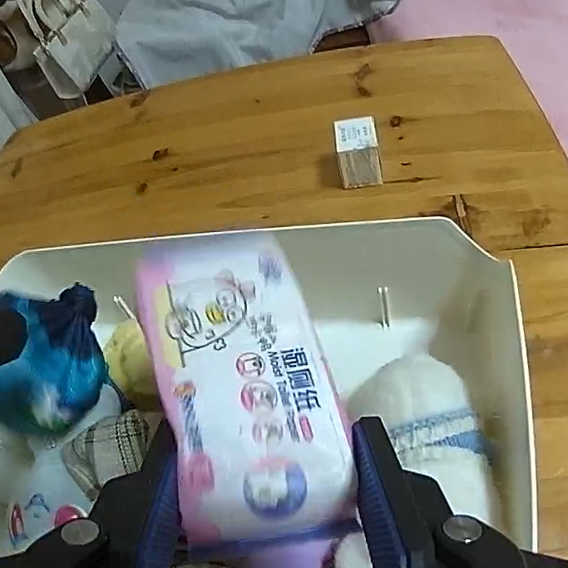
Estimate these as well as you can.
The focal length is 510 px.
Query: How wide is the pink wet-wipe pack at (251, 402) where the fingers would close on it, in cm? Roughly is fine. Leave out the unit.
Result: 4
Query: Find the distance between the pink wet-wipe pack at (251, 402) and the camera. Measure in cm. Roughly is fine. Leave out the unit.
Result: 10
